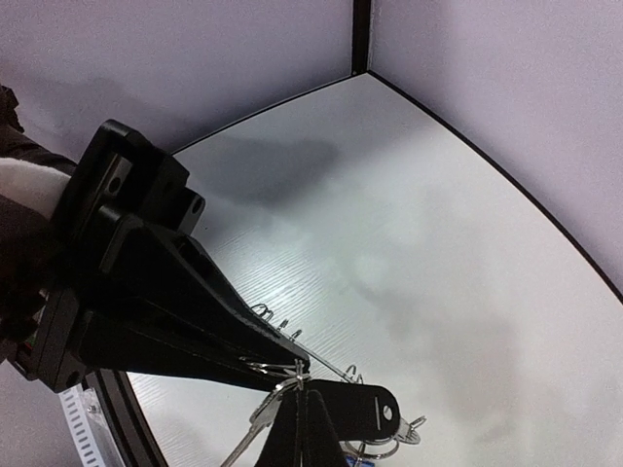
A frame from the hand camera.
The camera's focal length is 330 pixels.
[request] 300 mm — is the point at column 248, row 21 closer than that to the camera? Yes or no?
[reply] No.
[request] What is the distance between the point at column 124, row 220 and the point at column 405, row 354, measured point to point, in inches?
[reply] 15.1 in.
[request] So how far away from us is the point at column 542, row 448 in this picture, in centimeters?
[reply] 29.4 cm.
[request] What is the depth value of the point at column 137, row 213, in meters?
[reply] 0.115 m.
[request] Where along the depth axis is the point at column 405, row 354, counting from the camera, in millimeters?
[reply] 388 mm.
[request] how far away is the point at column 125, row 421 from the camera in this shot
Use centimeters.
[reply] 35.2 cm.
